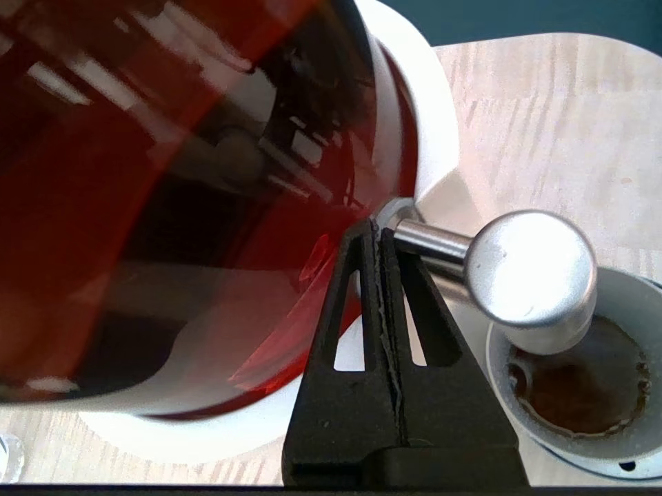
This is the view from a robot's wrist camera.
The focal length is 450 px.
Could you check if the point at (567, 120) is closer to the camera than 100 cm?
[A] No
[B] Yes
[B]
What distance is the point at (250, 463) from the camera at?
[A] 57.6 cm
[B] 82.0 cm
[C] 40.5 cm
[C]
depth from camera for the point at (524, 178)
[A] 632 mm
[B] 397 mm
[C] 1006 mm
[B]
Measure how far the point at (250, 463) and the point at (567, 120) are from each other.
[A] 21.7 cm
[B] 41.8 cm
[B]
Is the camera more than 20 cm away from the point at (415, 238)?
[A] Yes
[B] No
[B]
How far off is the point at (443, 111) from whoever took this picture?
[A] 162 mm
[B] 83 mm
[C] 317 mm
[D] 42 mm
[A]
